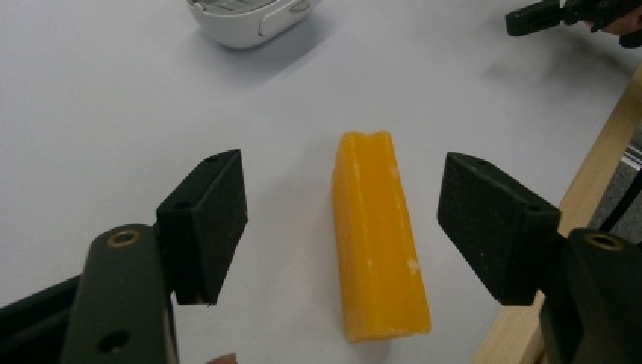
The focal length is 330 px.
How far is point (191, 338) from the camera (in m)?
0.187
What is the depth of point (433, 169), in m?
0.263
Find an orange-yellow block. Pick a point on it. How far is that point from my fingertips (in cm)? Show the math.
Where the fingertips would meet: at (335, 167), depth ≈ 10.8 cm
Orange-yellow block: at (386, 314), depth ≈ 15.1 cm
Forward = object depth - fingertip depth = 15.1 - 10.8 = 4.3 cm
Right of the fingertips ≈ 2.5 cm
Down from the fingertips ≈ 6.5 cm
Straight-line distance = √(forward² + right² + down²) = √(4.3² + 2.5² + 6.5²) = 8.2 cm
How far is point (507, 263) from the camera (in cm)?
7.9
